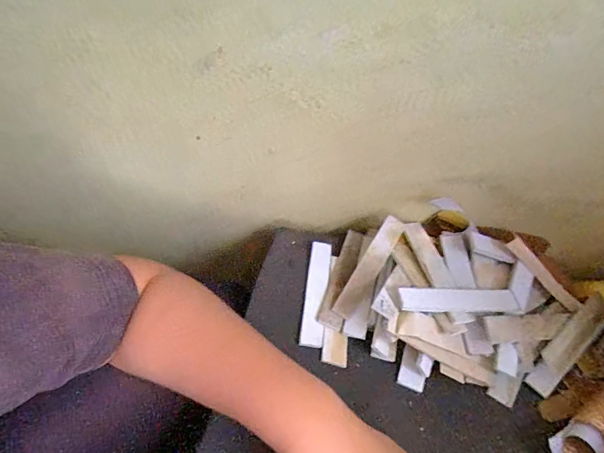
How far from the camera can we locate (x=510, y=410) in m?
0.32

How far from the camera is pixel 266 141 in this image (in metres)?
0.34

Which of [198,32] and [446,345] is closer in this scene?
[198,32]

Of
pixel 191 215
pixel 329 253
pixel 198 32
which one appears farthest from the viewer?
pixel 191 215

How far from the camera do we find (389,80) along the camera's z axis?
264 mm

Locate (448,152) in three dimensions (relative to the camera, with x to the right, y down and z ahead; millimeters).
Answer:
(117, -60, 305)

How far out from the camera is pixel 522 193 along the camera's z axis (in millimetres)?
319

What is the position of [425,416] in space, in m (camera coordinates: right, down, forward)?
(0.102, 0.157, 0.313)

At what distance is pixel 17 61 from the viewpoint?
328 millimetres

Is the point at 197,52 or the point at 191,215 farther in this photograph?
the point at 191,215

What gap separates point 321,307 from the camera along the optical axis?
345 mm

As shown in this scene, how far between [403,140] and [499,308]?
16.4 cm

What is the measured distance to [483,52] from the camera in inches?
9.52

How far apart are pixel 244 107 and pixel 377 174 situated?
0.428 feet

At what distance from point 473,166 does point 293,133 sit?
15.1cm

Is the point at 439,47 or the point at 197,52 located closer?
the point at 439,47

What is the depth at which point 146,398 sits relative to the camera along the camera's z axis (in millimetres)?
295

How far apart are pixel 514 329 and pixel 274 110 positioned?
0.27 metres

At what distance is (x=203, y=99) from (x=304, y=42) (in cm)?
11.4

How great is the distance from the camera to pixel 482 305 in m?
0.32

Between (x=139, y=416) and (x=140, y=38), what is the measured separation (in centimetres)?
29.3

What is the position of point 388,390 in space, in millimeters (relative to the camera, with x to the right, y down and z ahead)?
(73, 139, 321)

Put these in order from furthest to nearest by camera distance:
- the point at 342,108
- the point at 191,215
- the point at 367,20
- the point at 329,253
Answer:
1. the point at 191,215
2. the point at 329,253
3. the point at 342,108
4. the point at 367,20
